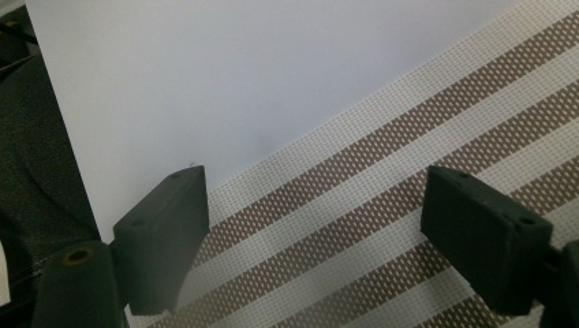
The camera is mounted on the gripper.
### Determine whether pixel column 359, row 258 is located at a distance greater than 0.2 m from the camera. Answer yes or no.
No.

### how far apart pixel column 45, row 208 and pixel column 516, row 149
0.311 m.

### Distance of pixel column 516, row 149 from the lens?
0.110 m.

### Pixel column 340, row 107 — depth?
0.127 m.

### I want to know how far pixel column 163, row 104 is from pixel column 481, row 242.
0.139 m.

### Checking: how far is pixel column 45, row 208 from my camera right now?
0.237 m.

